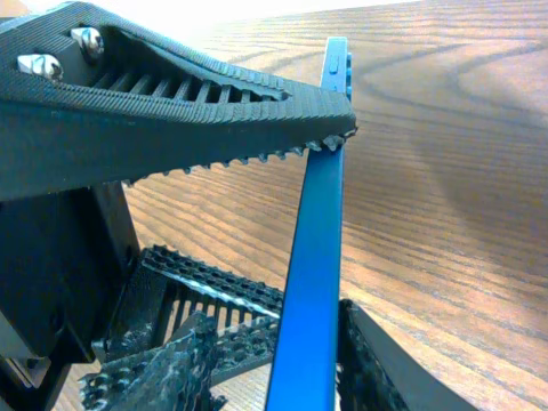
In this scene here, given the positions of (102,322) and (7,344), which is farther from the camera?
(102,322)

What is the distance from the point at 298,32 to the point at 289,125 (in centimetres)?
41.8

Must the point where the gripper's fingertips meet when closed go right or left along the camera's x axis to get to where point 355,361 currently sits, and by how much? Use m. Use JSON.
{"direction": "right", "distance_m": 0.019}

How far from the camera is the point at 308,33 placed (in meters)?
0.435

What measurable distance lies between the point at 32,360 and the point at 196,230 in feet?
0.890

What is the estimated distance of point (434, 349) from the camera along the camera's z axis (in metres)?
0.242

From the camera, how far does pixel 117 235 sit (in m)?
0.131

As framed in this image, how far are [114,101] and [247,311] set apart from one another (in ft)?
0.316

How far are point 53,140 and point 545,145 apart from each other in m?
0.313

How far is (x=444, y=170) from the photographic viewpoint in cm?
29.3

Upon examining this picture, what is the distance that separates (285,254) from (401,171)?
118mm

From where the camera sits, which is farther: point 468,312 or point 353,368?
point 468,312

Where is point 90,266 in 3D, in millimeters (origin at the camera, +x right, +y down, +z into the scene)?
(-61, 20, 120)

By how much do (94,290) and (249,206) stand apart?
0.243 meters

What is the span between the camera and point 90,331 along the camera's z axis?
12.0 cm

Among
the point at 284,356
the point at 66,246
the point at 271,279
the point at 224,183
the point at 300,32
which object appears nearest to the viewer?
the point at 284,356

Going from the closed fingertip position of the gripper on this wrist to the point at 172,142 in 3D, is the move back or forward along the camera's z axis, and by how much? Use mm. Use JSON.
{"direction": "back", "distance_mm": 30}

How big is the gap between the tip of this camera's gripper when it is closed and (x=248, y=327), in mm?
33

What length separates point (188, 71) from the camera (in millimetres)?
85

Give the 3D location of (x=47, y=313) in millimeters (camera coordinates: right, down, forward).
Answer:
(-58, 27, 92)

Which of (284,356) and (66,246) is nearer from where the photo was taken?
(284,356)

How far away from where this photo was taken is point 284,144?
0.075m

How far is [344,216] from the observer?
1.021ft

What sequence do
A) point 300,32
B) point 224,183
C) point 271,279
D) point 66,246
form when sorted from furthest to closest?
1. point 300,32
2. point 224,183
3. point 271,279
4. point 66,246

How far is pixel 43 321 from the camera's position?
9.0cm

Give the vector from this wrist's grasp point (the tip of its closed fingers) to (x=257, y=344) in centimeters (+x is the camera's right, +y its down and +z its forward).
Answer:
(-0.2, 1.2, 2.8)

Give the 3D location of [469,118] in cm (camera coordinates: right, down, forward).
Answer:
(15.8, -7.1, 30.3)
